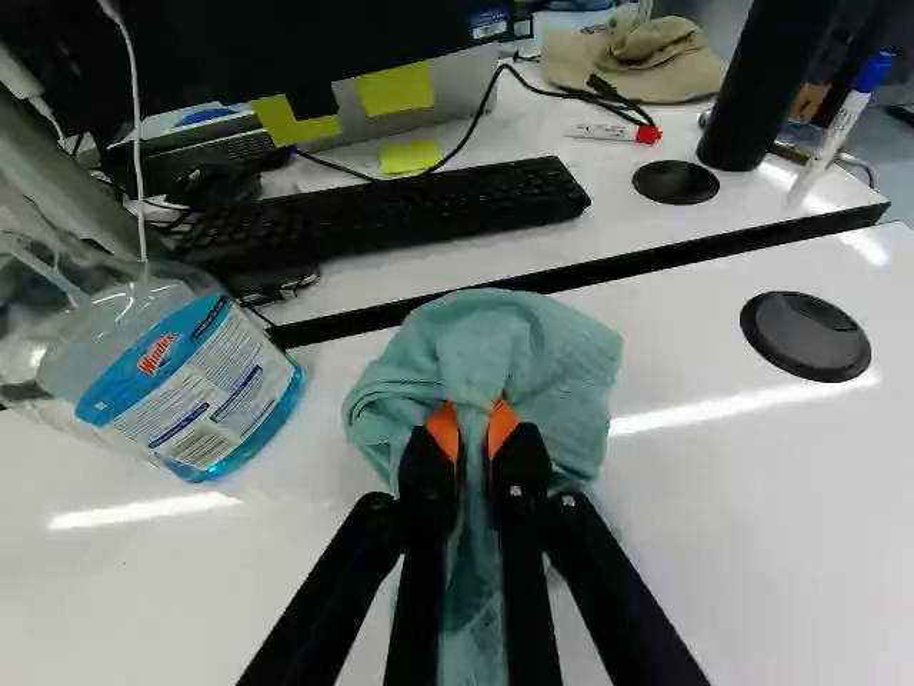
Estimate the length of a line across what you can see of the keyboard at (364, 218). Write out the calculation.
Real size ≈ 43.2 cm
Endpoints: (176, 250), (577, 183)
Size in pixels = √((577 − 176)² + (250 − 183)²) = 407 px
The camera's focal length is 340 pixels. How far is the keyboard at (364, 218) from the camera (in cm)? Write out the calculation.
Distance = focal length × real size ÷ size in pixels = 340 × 43.2 ÷ 407 = 36.1 cm
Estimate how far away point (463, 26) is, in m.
0.297
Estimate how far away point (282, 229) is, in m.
0.363
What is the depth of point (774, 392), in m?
0.243
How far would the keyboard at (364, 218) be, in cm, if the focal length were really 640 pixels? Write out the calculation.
Distance = focal length × real size ÷ size in pixels = 640 × 43.2 ÷ 407 = 67.9 cm
